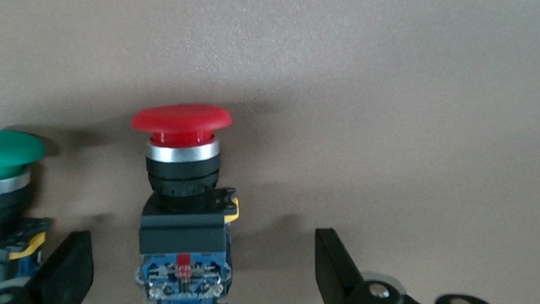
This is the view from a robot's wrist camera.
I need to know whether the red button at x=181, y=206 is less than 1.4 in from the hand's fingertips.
Yes
